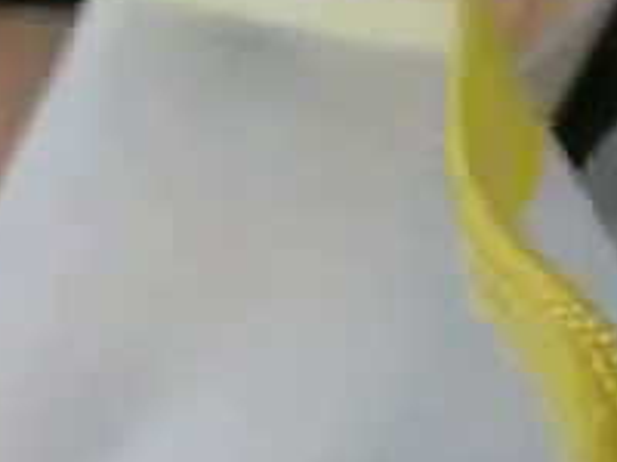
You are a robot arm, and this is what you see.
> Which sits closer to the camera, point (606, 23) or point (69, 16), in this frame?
Point (606, 23).
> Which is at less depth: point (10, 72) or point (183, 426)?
Point (183, 426).
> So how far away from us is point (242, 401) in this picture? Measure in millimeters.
215 mm.
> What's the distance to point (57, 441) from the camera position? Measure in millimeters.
226 mm.
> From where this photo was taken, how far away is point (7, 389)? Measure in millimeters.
239 mm.
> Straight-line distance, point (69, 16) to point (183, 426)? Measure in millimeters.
145 mm.
